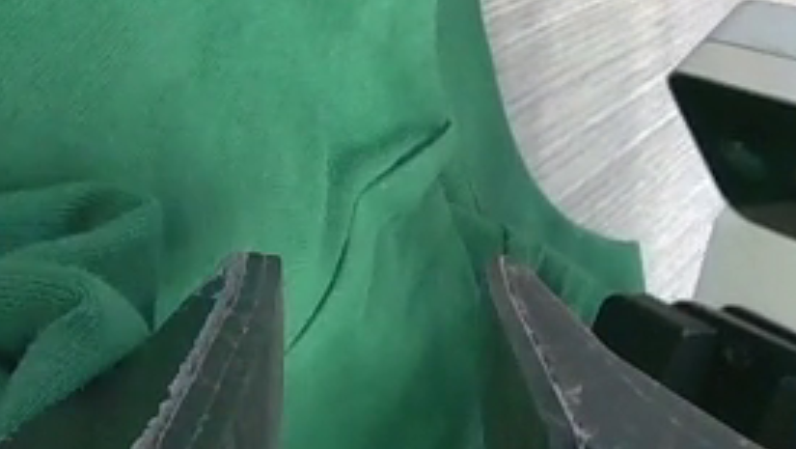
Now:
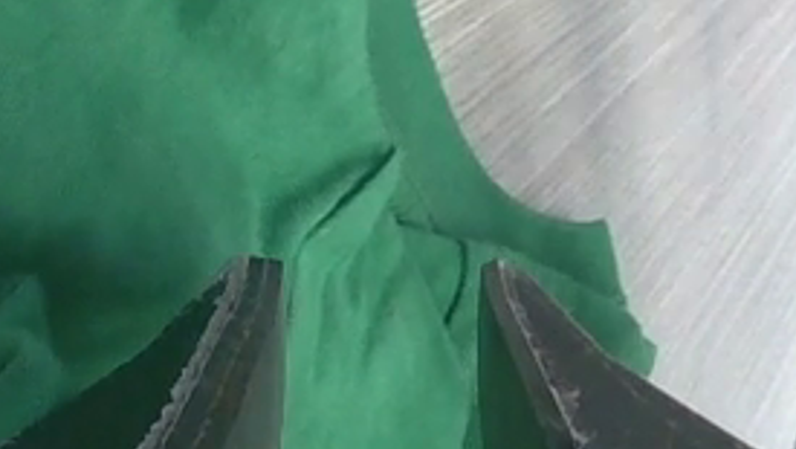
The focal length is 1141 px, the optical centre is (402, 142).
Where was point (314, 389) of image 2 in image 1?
[360, 333]
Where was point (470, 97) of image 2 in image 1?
[521, 97]
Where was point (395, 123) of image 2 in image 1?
[452, 101]
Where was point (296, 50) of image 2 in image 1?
[375, 5]
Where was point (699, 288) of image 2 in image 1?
hidden
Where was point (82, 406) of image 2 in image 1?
on the gripper
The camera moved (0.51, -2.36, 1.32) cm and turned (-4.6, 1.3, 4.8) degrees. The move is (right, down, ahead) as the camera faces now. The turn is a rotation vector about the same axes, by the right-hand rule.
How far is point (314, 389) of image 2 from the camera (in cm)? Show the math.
Match in image 1: (360, 333)
Lens distortion: small
Corrected for the turn = (360, 333) rotated by (4.6, -1.3, -4.8) degrees = (347, 244)
Parallax in y = 244 - 389 = -145 px
Pixels from centre = 244 - 142 = 102 px
Depth = (focal length · move down - pixels from centre · move ahead) / parallax = (1141 · (-2.36) - 102 · 1.32) / (-145) = (-2692.76 - 134.64) / (-145) = -2827.4 / (-145) = 19.5 cm
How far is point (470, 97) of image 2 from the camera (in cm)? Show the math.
Match in image 1: (521, 97)
Lens distortion: small
Corrected for the turn = (521, 97) rotated by (4.6, -1.3, -4.8) degrees = (488, -4)
Parallax in y = -4 - 97 = -101 px
Pixels from centre = -4 - 142 = -146 px
Depth = (focal length · move down - pixels from centre · move ahead) / parallax = (1141 · (-2.36) - (-146) · 1.32) / (-101) = (-2692.76 - (-192.72)) / (-101) = -2500.04 / (-101) = 24.8 cm
